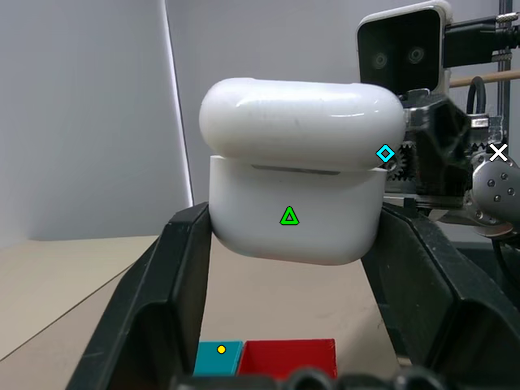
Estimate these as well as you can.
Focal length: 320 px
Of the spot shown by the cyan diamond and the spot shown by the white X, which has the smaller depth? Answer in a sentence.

The spot shown by the cyan diamond is nearer.

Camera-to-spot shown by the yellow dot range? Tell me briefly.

265 mm from the camera.

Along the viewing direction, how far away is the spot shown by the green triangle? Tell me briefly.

About 88 mm from the camera.

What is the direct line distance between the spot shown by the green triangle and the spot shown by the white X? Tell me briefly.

~224 mm

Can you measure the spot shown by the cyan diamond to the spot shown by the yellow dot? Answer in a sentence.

I get 243 mm.

